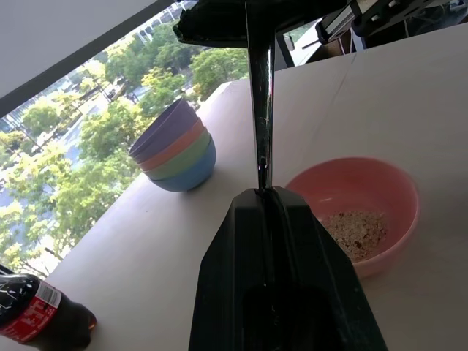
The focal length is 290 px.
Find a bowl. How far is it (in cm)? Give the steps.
Location: (194, 175)
Endpoints: (164, 189), (215, 155)
Size in pixels = sqrt((215 - 164)**2 + (189 - 155)**2) = 61 px
Physical size ~ 10.3 cm
Depth = focal length * physical size / size in pixels = 290 * 10.3 / 61 = 49.0 cm
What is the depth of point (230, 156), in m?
0.476
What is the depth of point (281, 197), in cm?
8.1
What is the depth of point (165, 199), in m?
0.468
